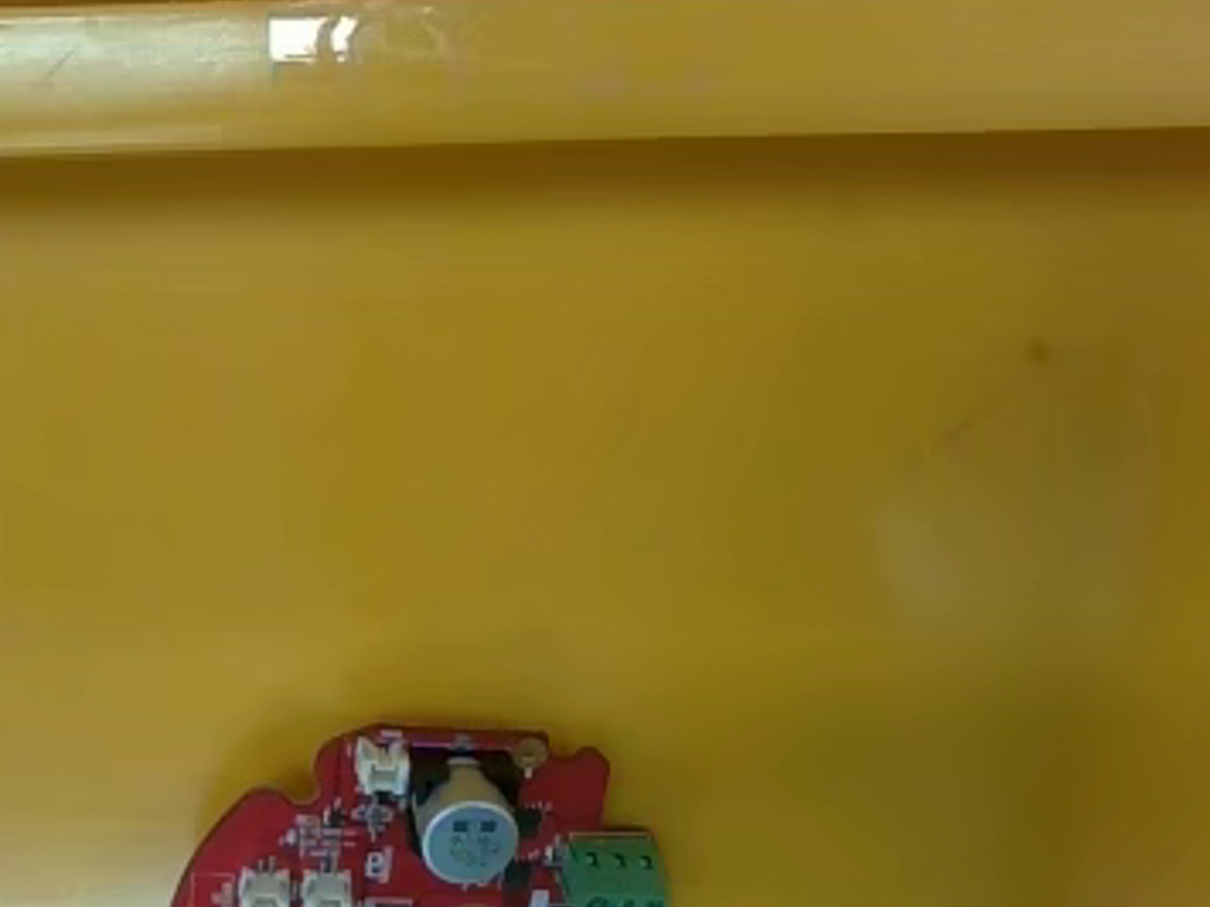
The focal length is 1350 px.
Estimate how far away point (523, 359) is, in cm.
21.6
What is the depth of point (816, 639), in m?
0.233
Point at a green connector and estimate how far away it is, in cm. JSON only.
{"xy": [615, 878], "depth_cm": 23.4}
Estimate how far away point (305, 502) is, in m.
0.223
